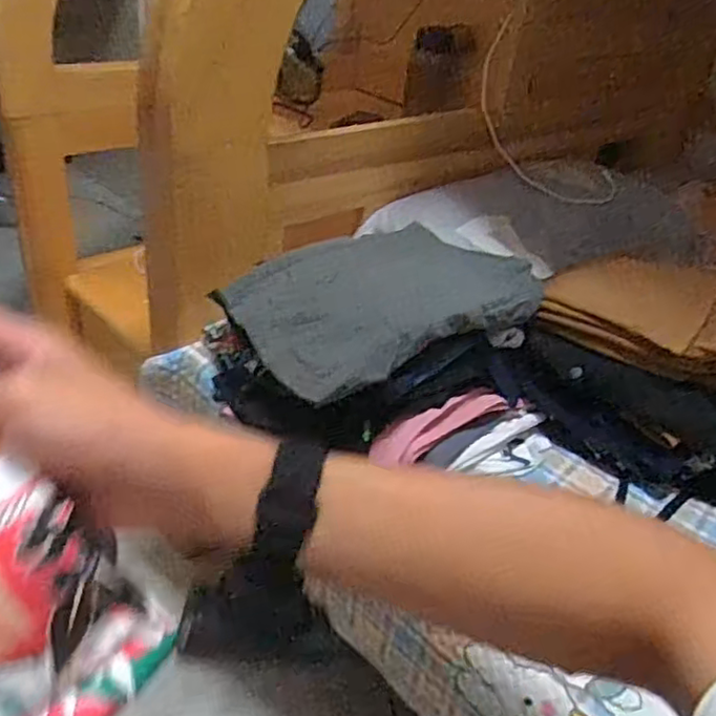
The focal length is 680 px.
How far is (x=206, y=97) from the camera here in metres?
0.798

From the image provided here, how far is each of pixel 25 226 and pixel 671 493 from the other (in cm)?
115.9

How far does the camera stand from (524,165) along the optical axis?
1423mm

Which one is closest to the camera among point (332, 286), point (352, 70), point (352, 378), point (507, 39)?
point (352, 378)

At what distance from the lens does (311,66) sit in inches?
53.06

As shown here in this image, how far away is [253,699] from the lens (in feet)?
3.042

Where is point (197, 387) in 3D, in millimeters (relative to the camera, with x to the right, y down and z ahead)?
(-198, 37, 843)

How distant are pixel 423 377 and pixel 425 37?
3.292 feet

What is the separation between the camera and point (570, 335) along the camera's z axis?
0.781 metres

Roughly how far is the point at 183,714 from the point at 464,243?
781 millimetres

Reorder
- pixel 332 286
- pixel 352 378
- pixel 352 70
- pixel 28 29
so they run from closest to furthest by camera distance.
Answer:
pixel 352 378, pixel 332 286, pixel 28 29, pixel 352 70

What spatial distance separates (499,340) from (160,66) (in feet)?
1.606

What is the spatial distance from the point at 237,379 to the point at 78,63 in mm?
800

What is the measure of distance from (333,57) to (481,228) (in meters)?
0.727

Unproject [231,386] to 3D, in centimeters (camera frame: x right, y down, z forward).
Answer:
(-14.6, 3.3, 78.3)

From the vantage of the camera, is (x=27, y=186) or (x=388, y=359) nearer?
(x=388, y=359)

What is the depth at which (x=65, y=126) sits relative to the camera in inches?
48.27

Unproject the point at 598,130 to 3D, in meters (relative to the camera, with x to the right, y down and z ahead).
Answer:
(0.500, -0.471, 1.412)

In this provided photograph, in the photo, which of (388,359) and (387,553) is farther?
(388,359)

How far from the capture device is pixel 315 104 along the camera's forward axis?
135.4 centimetres

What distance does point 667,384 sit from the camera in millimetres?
751

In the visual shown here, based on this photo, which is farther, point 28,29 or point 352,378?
point 28,29

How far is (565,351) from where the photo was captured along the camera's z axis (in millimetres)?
786
